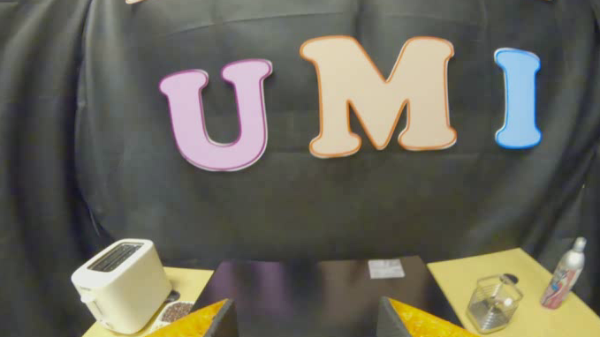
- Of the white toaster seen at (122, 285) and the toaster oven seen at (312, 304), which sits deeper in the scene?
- the white toaster
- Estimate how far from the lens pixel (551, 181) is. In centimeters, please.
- 60.8 cm
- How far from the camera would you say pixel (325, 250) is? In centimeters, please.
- 73.1 cm
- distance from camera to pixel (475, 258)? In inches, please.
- 26.2 in
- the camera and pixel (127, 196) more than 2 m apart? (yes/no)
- no
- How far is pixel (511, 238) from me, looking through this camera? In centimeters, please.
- 66.5 cm
